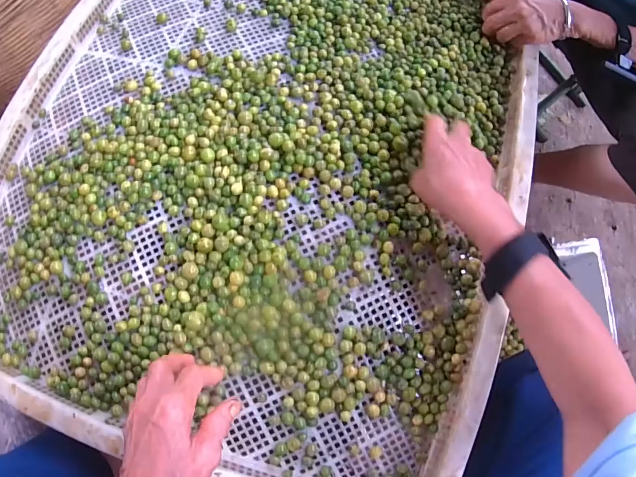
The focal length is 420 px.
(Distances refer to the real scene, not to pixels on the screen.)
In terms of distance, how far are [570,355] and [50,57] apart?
0.59 m

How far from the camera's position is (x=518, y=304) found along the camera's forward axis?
11.68 inches

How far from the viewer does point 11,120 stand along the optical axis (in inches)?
14.32

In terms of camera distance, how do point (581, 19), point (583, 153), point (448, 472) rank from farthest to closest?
point (583, 153) > point (581, 19) > point (448, 472)

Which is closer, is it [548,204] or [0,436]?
[0,436]

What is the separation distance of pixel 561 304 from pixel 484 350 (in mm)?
114

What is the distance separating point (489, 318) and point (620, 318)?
0.65 m

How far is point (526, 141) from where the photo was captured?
0.43m

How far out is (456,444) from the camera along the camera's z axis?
1.116 feet

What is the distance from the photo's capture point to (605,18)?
1.320 ft

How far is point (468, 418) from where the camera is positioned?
348mm

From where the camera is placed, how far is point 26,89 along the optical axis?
1.218 ft

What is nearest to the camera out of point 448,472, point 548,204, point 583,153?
point 448,472

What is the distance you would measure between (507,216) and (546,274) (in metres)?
0.06

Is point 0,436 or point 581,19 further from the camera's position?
point 0,436

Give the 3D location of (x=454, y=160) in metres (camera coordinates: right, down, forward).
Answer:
(0.119, -0.071, 0.355)

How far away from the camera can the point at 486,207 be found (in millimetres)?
320

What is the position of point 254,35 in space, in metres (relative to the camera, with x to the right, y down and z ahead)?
(-0.075, -0.252, 0.472)

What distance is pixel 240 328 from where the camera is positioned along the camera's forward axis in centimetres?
37.0

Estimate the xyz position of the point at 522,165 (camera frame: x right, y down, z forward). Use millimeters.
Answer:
(224, -87, 422)

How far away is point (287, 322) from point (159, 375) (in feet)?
0.44

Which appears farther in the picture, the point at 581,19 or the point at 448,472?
the point at 581,19

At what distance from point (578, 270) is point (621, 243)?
285 millimetres
